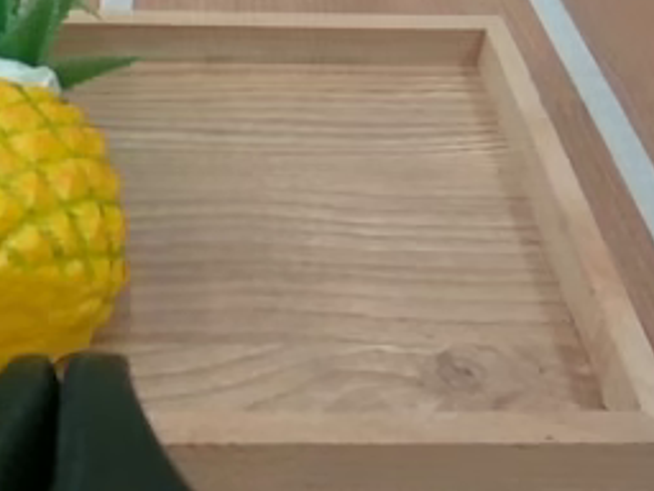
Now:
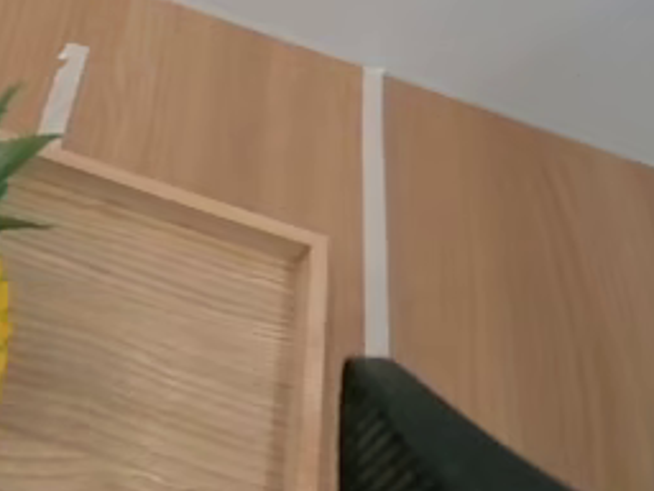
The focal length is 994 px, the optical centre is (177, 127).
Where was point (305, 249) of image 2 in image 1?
[478, 36]
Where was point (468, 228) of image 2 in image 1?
out of view
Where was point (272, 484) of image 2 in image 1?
[555, 316]
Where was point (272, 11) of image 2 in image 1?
out of view
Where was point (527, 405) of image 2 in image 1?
out of view
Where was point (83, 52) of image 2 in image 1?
out of view
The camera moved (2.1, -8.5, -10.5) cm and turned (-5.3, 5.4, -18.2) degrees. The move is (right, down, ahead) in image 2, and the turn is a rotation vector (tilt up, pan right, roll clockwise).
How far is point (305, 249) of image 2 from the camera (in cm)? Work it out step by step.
Same point in image 1: (478, 36)
Lens distortion: small
Corrected for the turn = (478, 36) rotated by (5.3, -5.4, 18.2) degrees = (409, 30)
Disparity in y = 30 - 249 = -219 px
Pixels from centre = 30 - 127 = -97 px
Depth = (focal length * move down - pixels from centre * move ahead) / disparity = (994 * (-8.5) - (-97) * (-10.5)) / (-219) = (-8449 - 1018.5) / (-219) = -9467.5 / (-219) = 43.2 cm
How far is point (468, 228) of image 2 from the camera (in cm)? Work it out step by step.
Same point in image 1: out of view, so can't triangulate
Estimated depth ≈ 50.3 cm
